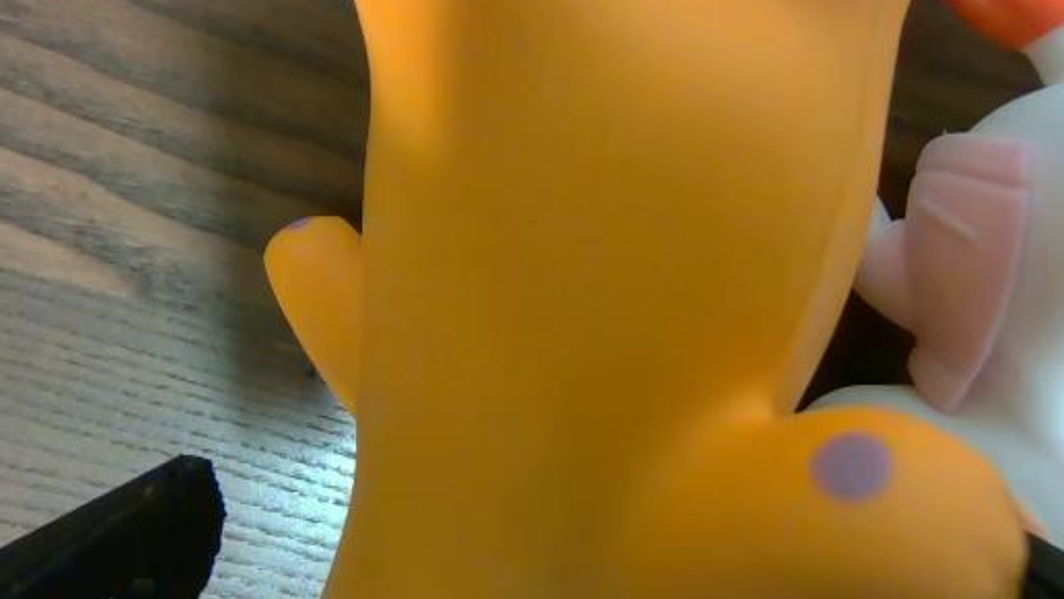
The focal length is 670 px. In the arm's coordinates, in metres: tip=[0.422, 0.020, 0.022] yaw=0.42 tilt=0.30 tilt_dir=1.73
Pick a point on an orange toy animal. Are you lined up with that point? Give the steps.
Orange toy animal: pixel (564, 322)
Going straight down, the gripper lands at: (506, 402)
Error right in the picture ≈ 0.003 m
Error up in the picture ≈ 0.029 m
Picture right, in the arm's axes = (cos(yaw), sin(yaw)) = (cos(0.42), sin(0.42)) = (0.913, 0.408)
Picture up, in the arm's axes = (-sin(yaw), cos(yaw)) = (-0.408, 0.913)
Move = error right * picture right + error up * picture up = 0.003 * (0.913, 0.408) + 0.029 * (-0.408, 0.913) = (-0.009, 0.028) m
New position = tip + move = (0.422, 0.020) + (-0.009, 0.028) = (0.413, 0.048) m
Length of the move = sqrt((-0.009)^2 + 0.028^2) = 0.029 m
Lined up (within 0.02 m)? 0.029 >= 0.02, so no
